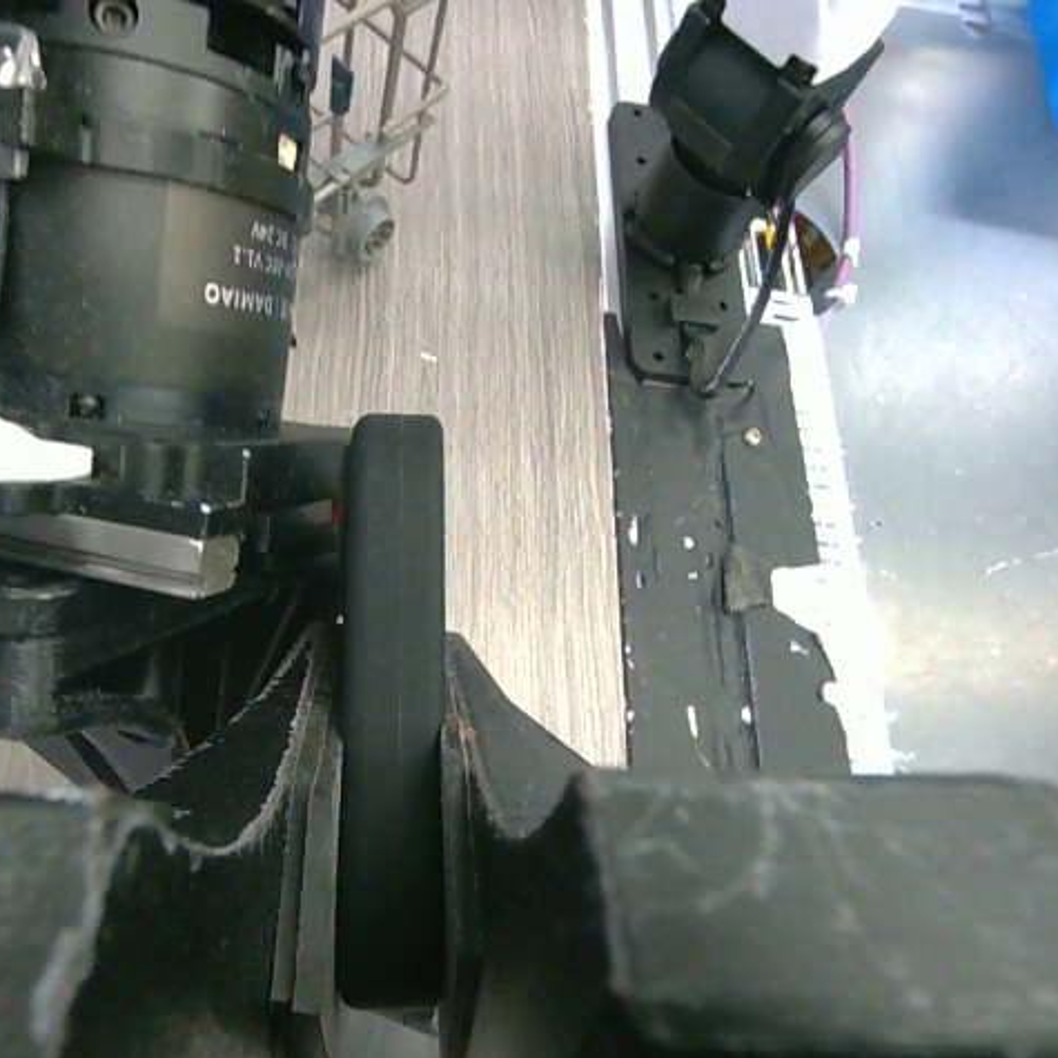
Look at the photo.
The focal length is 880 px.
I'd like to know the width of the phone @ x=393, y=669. 0.5in
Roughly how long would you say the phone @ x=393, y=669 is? 2.7in
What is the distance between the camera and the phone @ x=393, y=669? 4.0in
